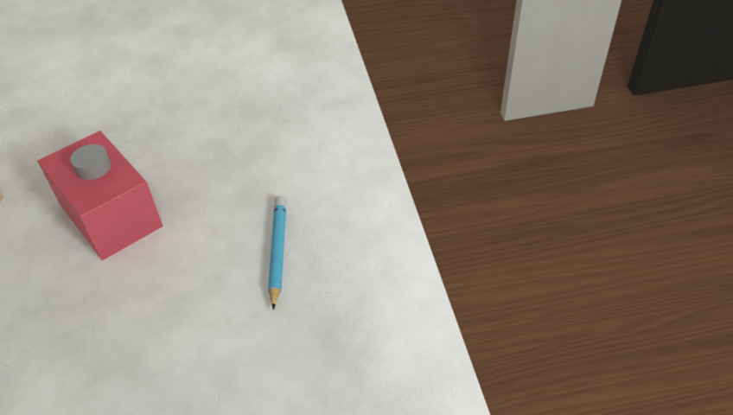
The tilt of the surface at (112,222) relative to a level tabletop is 90°.
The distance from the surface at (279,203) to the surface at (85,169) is 15.1 cm.
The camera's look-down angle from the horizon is 47°.
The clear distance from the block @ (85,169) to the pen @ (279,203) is 9.1 cm.
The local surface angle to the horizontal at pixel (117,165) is 0°.
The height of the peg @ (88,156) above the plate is 1.2 cm.
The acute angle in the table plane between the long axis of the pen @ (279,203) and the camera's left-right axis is 88°.
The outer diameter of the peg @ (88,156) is 2.7 cm.
